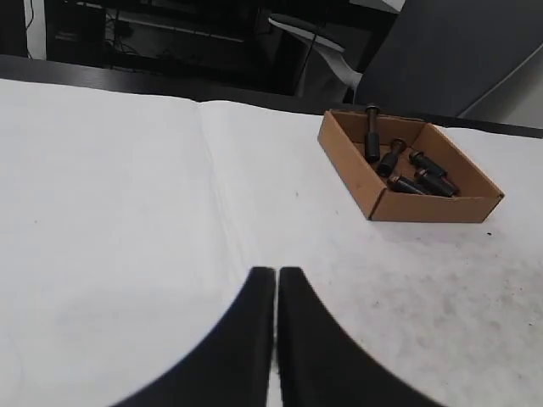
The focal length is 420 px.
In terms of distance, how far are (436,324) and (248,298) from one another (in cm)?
26.7

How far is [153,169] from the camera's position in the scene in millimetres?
379

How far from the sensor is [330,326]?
0.09m

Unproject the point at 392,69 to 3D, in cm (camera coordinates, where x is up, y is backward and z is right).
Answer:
(32.2, -117.1, 33.4)

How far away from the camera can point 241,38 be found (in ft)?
9.16

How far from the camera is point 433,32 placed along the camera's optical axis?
1.06 metres

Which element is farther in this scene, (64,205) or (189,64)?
(189,64)

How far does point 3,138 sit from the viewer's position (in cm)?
35.8

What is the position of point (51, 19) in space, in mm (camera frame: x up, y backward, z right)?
(590, -1506, -787)

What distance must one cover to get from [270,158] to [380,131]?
0.18 meters

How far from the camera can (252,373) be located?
2.65 inches

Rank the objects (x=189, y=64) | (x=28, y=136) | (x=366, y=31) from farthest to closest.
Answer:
(x=189, y=64) → (x=366, y=31) → (x=28, y=136)

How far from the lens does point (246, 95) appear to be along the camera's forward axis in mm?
570

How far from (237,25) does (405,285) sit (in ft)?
9.04

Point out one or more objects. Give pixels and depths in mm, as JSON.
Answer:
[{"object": "cardboard box", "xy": [374, 199], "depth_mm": 394}]

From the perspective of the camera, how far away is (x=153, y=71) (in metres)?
2.06

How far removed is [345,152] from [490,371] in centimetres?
23.4

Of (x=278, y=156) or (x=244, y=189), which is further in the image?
(x=278, y=156)
